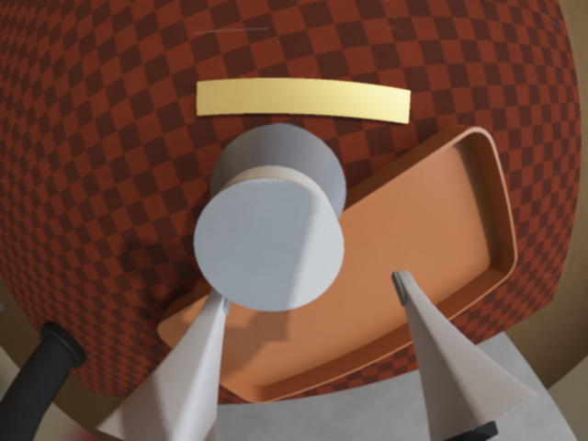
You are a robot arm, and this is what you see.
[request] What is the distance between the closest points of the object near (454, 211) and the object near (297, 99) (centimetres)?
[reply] 2 cm
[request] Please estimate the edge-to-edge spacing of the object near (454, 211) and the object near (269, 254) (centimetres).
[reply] 2 cm
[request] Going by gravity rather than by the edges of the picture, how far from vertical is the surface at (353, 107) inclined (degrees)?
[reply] 90°
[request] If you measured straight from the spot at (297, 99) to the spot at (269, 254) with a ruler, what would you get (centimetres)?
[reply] 13 cm
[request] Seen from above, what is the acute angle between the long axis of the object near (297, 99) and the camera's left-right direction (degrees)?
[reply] 2°
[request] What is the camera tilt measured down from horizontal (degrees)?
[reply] 68°
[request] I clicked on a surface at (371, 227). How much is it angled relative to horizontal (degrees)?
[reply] 0°
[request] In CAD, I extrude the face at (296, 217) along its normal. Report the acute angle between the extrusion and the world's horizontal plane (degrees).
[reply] 90°
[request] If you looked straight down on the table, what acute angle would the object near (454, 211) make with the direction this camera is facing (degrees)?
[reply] 57°
